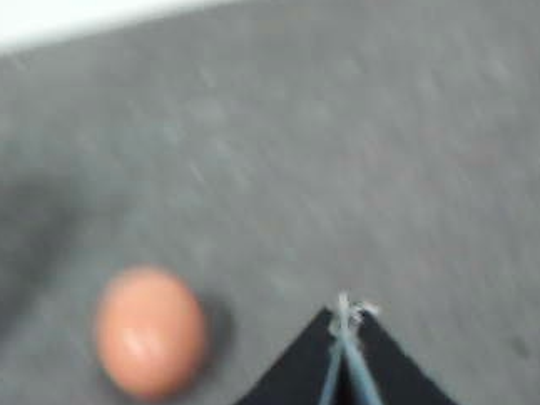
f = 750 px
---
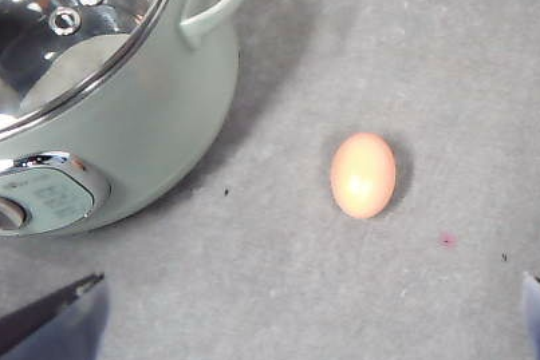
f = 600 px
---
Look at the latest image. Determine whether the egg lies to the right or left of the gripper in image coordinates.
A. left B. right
B.
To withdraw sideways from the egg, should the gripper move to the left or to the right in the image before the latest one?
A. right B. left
A.
